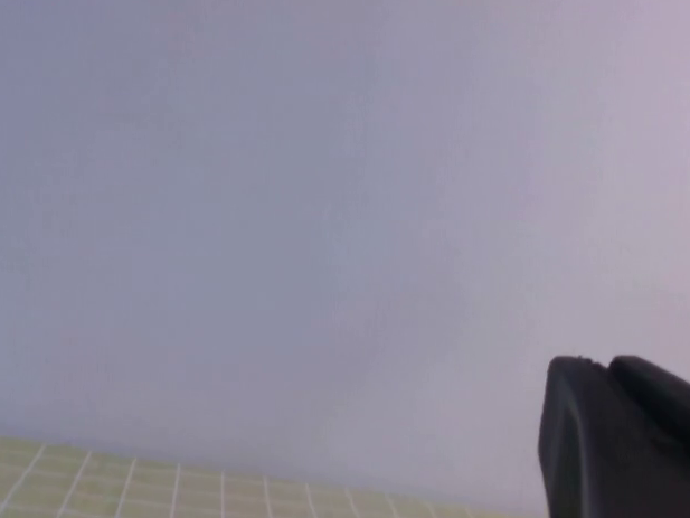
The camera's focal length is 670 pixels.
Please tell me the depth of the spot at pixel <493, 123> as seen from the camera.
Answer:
approximately 0.743 metres
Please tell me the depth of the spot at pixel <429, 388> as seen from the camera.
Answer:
approximately 0.781 metres
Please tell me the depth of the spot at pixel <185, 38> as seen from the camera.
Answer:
approximately 0.688 metres
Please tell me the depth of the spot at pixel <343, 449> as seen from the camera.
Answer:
approximately 0.775 metres
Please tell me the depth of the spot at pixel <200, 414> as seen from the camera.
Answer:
approximately 0.750 metres
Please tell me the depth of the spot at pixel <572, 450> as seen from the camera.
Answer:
approximately 0.096 metres
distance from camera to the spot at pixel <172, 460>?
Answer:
approximately 0.747 metres
